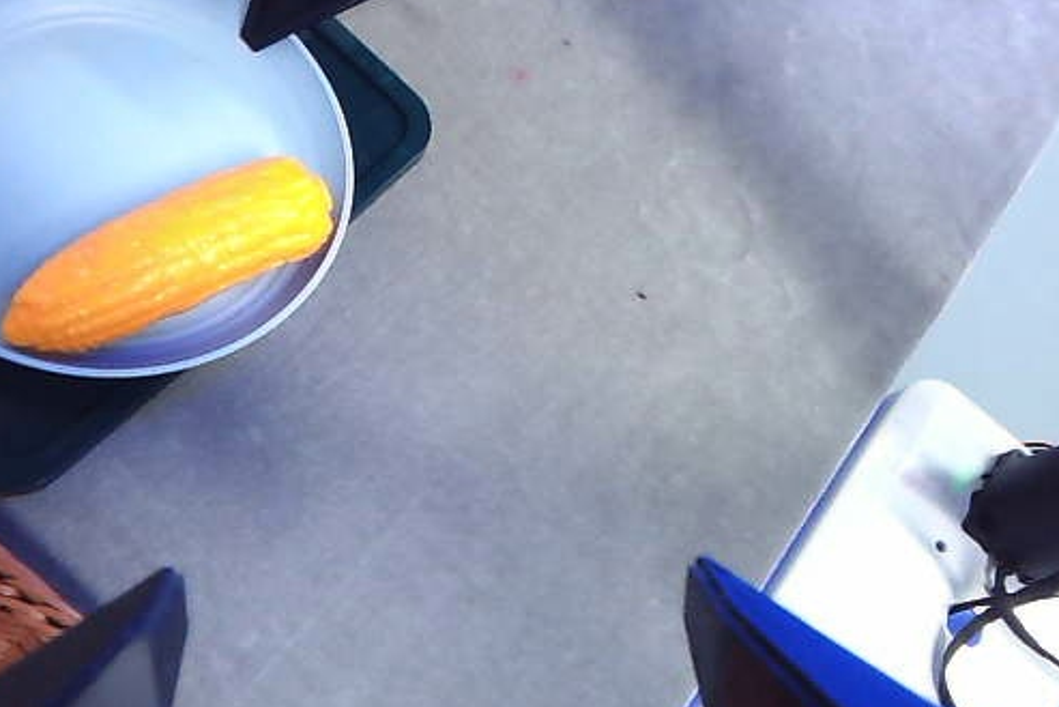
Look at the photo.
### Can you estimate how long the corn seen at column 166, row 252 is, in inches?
5.7 inches.

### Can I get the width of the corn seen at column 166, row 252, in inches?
It's about 1.9 inches across.

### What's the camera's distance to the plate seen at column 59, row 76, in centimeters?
The plate seen at column 59, row 76 sits about 45.0 centimeters away.

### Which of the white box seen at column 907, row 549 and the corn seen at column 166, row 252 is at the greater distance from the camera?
I think the white box.

